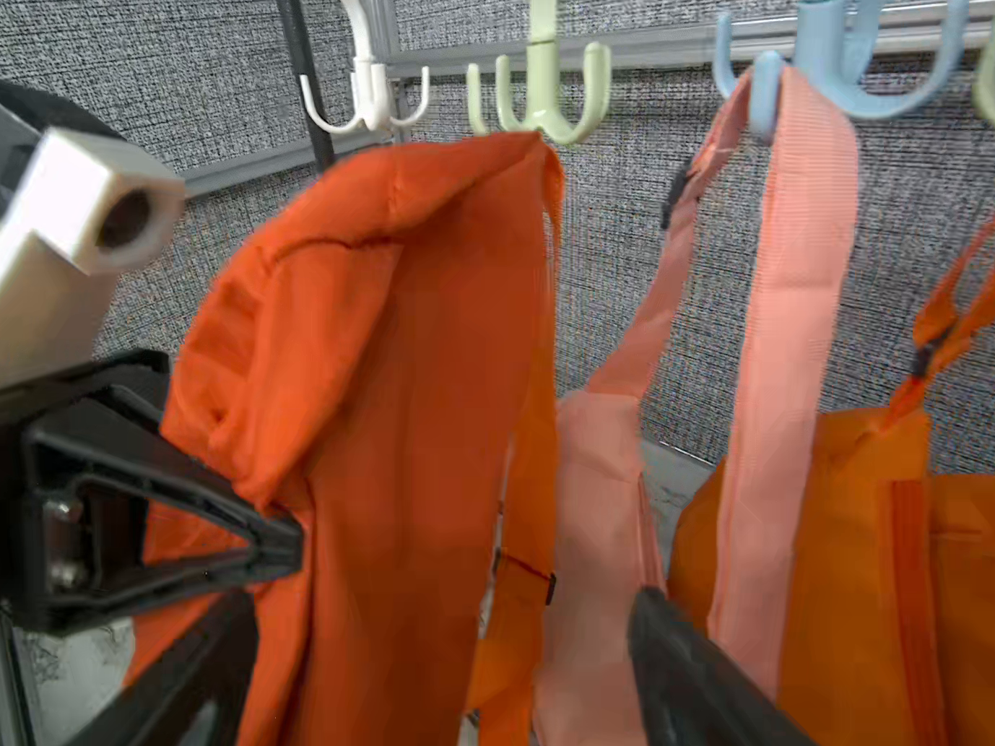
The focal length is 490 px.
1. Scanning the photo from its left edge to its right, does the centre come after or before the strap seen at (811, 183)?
Before
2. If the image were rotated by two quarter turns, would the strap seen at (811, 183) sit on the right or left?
Left
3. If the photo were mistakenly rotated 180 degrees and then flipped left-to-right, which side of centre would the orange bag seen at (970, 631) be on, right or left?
Right
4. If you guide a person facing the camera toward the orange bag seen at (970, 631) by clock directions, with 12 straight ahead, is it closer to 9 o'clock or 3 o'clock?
9 o'clock
